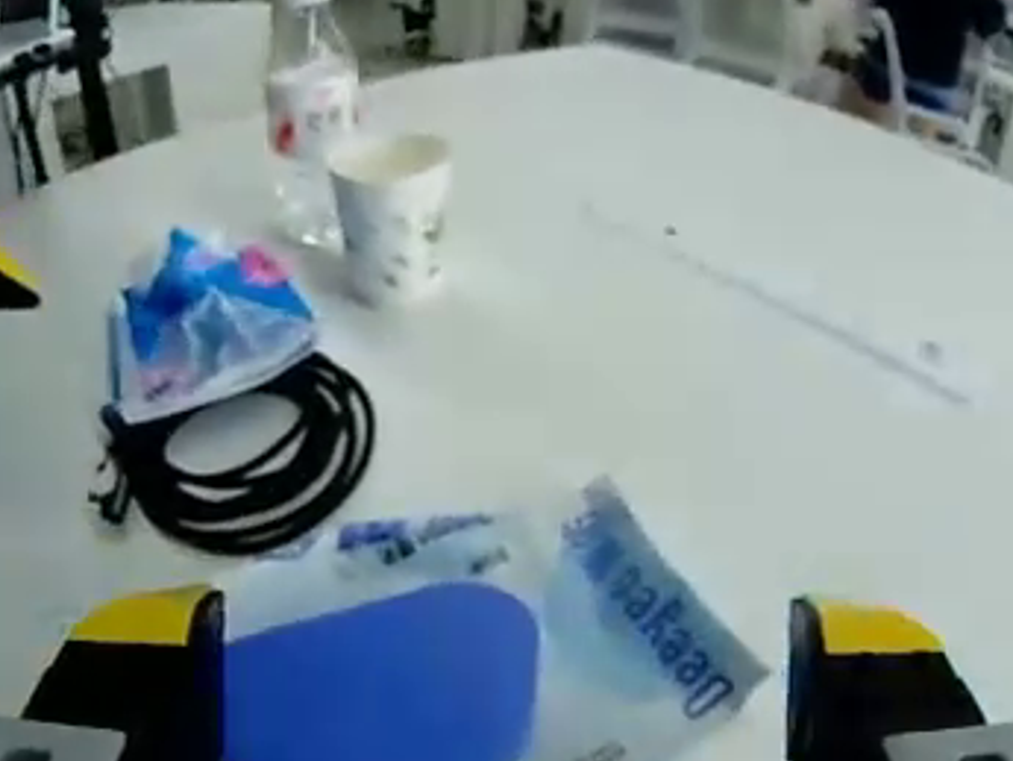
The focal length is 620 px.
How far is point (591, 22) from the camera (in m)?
2.834
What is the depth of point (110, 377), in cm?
28.7
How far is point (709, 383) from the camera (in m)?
0.293
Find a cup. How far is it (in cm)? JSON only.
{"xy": [403, 221], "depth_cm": 30.6}
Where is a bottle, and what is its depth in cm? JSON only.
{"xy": [312, 60], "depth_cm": 33.3}
